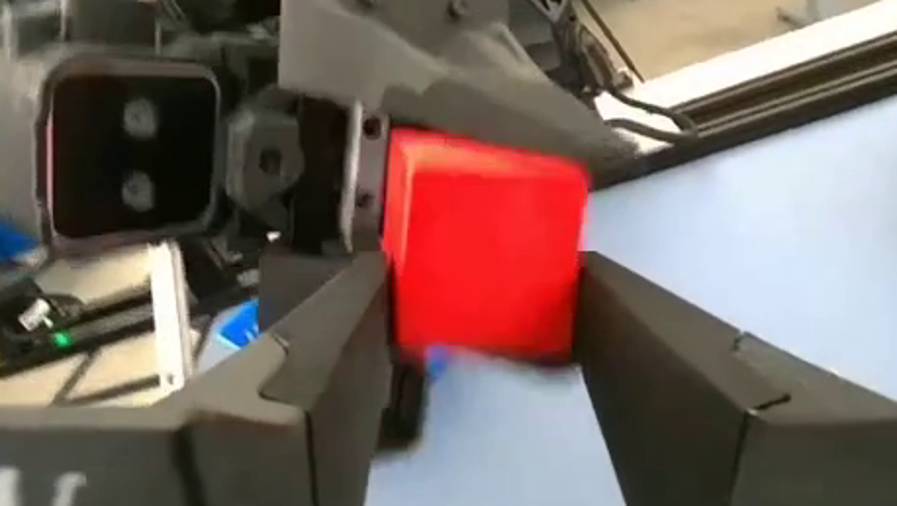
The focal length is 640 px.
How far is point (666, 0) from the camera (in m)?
3.338
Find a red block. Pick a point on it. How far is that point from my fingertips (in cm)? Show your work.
Where the fingertips would meet: pixel (478, 276), depth ≈ 10.9 cm
Red block: pixel (486, 202), depth ≈ 9.6 cm
Ahead = object depth − fingertip depth = 9.6 − 10.9 = -1.3 cm
Right of the fingertips ≈ 0.0 cm
Down from the fingertips ≈ -1.3 cm
Total distance = √(ahead² + right² + down²) = √((-1.3)² + 0.0² + (-1.3)²) = 1.8 cm
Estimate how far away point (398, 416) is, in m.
0.199
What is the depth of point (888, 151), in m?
0.424
